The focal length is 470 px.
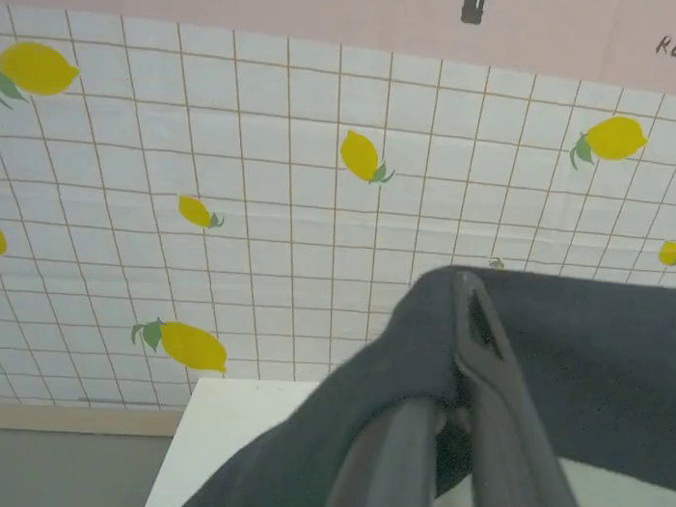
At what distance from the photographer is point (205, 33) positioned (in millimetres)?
473

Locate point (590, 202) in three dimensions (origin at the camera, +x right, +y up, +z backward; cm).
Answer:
(30.3, 6.3, -53.0)

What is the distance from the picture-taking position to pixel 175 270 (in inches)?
24.73

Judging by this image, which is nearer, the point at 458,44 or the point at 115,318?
the point at 458,44

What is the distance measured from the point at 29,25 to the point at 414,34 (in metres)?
0.35

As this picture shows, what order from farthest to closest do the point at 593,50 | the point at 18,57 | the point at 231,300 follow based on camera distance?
the point at 231,300 > the point at 18,57 > the point at 593,50

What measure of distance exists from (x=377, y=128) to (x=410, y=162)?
5.2 centimetres

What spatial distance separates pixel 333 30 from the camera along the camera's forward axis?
461 millimetres

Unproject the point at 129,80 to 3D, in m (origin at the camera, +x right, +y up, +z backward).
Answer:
(-0.199, 0.169, -0.504)

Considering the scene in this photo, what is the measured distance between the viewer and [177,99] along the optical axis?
51.1 cm

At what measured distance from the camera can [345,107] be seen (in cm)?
49.9

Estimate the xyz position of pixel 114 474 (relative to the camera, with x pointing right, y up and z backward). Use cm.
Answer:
(-32.8, -32.9, -76.7)

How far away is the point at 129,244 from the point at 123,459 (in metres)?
0.38

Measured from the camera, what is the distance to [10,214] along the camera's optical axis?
60.1cm

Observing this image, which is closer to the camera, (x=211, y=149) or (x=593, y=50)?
(x=593, y=50)

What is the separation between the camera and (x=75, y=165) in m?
0.56

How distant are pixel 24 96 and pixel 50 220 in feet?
0.47

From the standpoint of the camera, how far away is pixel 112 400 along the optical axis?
0.77 meters

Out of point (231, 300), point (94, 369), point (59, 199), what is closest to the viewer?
point (59, 199)

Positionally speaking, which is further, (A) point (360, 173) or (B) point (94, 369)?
(B) point (94, 369)

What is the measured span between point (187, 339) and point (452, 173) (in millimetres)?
422

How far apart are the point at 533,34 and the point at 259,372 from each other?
56.7 centimetres

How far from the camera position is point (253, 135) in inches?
20.64
